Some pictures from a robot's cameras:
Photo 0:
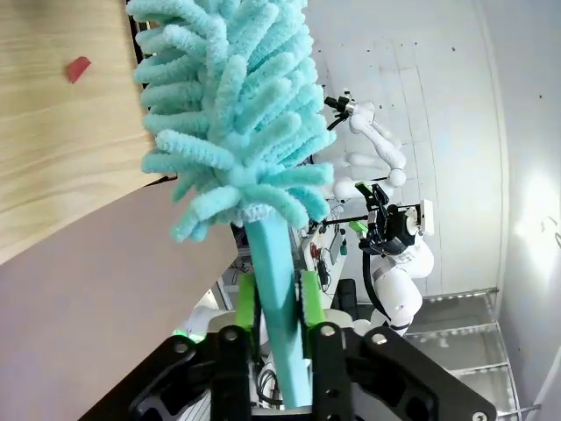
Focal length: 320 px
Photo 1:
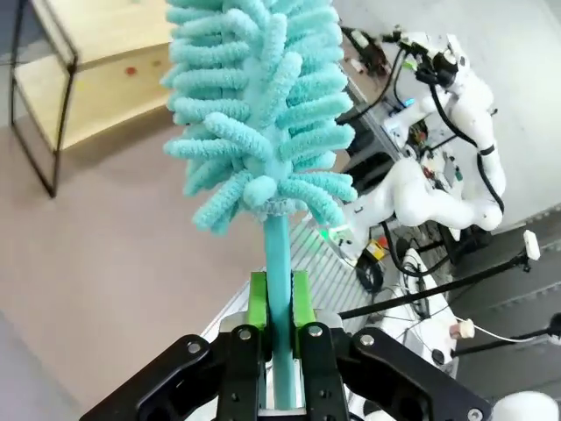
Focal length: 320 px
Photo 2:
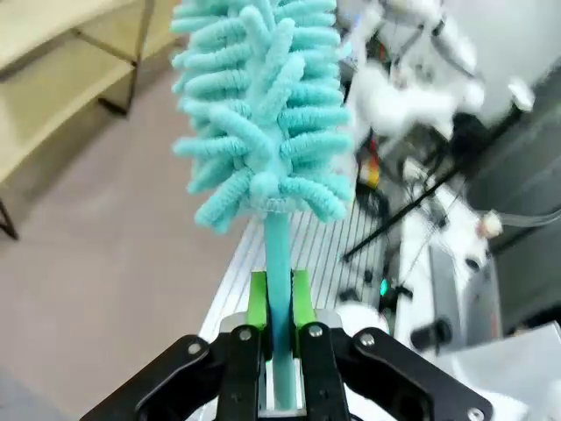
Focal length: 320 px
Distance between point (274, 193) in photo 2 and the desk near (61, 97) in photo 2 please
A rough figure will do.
0.57 m
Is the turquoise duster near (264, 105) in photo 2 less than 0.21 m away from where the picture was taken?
Yep
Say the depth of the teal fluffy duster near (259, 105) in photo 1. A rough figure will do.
0.11 m
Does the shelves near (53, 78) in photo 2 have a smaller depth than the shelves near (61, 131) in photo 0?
Nope
